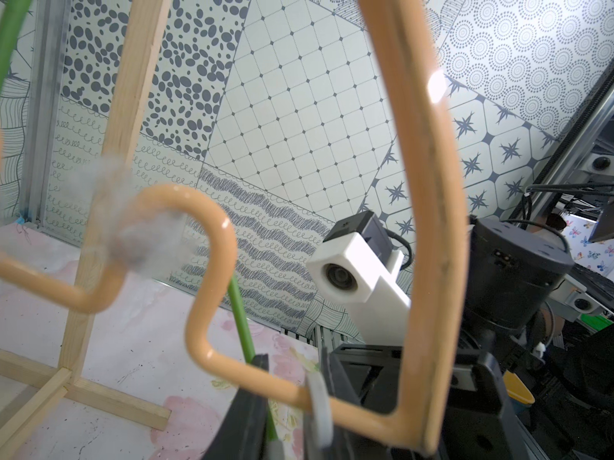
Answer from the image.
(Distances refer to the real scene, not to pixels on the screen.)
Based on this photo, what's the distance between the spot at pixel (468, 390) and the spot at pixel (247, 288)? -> approx 575 mm
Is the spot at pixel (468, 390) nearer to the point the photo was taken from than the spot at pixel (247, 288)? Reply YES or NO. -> YES
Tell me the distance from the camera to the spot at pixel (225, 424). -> Its depth is about 64 mm.
